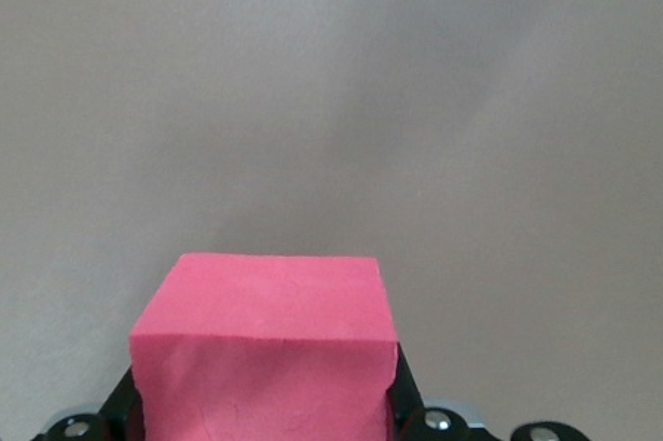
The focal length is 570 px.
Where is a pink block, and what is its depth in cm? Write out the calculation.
Position in the image: (265, 356)
Endpoints: (136, 382), (392, 382)
Size in the image = 392 - 136 = 256 px
Physical size: about 5.7 cm
Depth = focal length * physical size / size in the image = 570 * 5.7 / 256 = 12.7 cm
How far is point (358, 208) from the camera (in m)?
0.328
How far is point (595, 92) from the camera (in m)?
0.321
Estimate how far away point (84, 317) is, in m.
0.333
